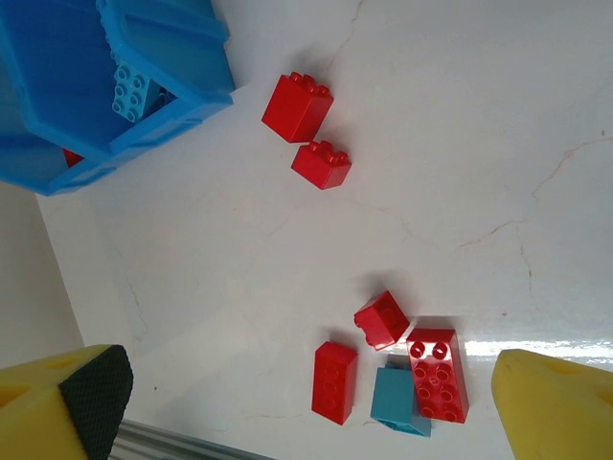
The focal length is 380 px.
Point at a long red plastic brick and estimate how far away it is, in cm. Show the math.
Position in the image: (335, 373)
Edges: (331, 420), (337, 343)
Size in pixels = √((337 - 331)² + (420 - 343)²) = 77 px
Actual size ≈ 6.9 cm
Distance = focal length × actual size / size in pixels = 380 × 6.9 / 77 = 34.1 cm
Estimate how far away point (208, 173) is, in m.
0.375
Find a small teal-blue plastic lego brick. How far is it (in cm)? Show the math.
Position in the image: (137, 91)
Edges: (116, 84), (151, 107)
Size in pixels = √((151 - 116)² + (107 - 84)²) = 42 px
Actual size ≈ 3.6 cm
Distance = focal length × actual size / size in pixels = 380 × 3.6 / 42 = 32.6 cm
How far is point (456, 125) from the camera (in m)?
0.242
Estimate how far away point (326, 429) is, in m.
0.365
